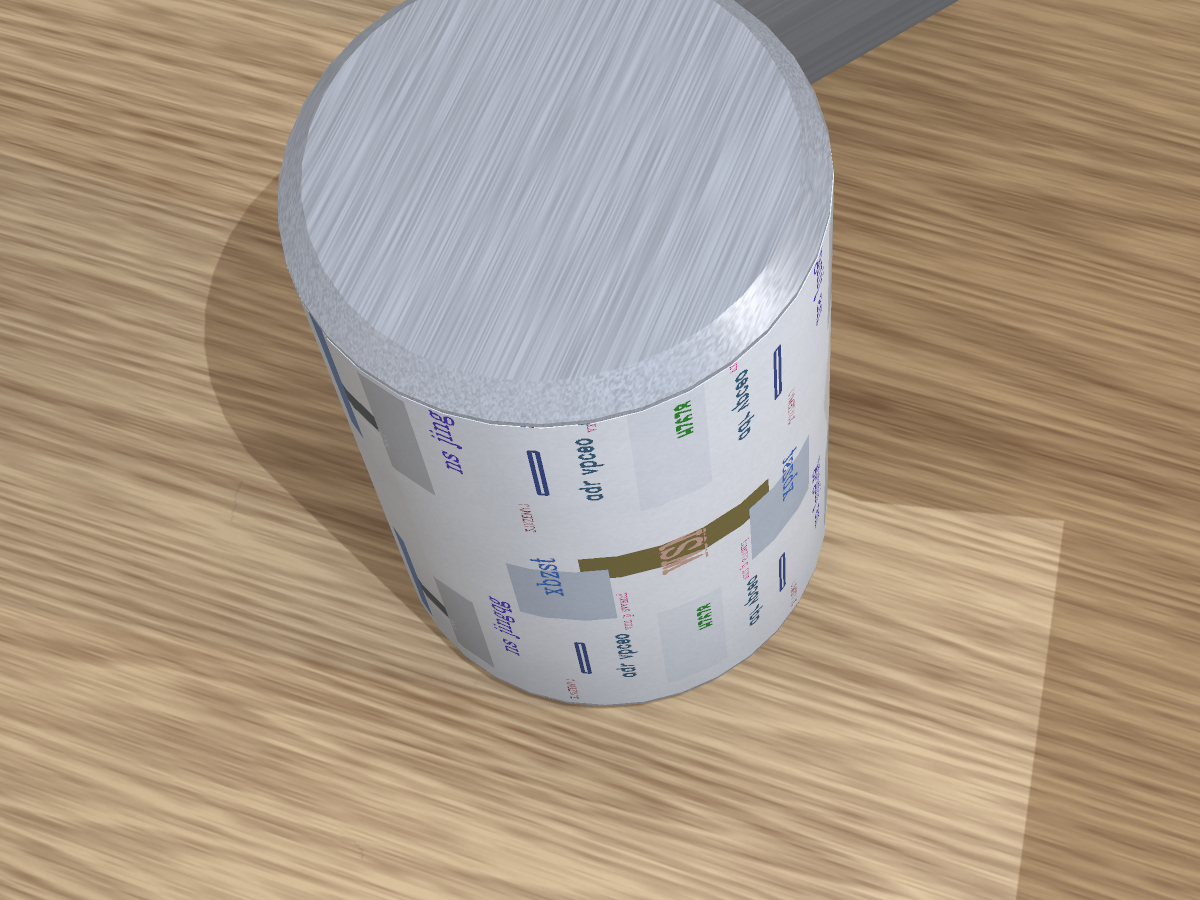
### Is the camera closer to the can at (578, 325) than to the surface at (814, 17)?
Yes.

### Is the camera closer to the surface at (573, 352) than to the surface at (101, 312)?
Yes.

### Is the camera closer to the surface at (534, 172) than to the surface at (337, 607)?
Yes.

### Tell me how far it is between the can at (578, 325) and the surface at (337, 607). Use cm. Answer in a sentence.
The Euclidean distance from the can at (578, 325) to the surface at (337, 607) measures 12.2 cm.

